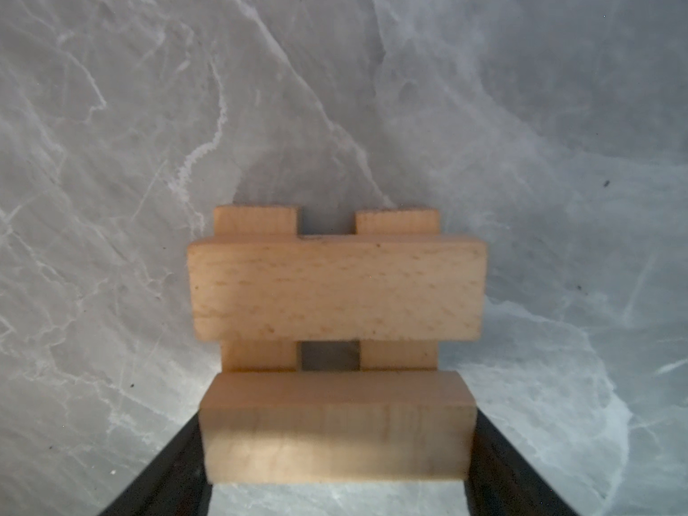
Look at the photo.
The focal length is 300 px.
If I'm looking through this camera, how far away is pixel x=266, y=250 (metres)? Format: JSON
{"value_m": 0.075}
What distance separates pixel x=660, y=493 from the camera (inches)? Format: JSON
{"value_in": 4.9}
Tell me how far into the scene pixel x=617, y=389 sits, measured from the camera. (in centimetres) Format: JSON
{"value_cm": 11.5}
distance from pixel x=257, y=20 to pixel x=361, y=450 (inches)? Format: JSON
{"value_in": 4.8}
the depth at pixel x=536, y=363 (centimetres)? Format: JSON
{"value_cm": 11.3}
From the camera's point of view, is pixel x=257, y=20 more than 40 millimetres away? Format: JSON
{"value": true}
